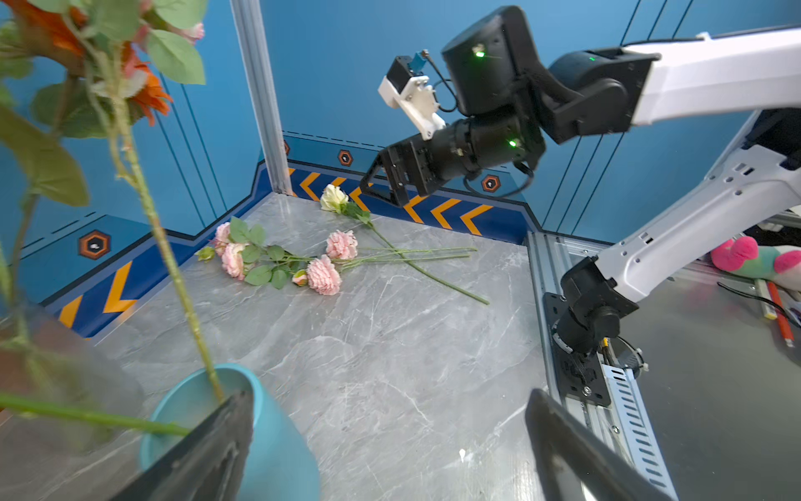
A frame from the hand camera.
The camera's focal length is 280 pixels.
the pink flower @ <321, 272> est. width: 2 inches
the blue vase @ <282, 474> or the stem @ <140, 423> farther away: The blue vase
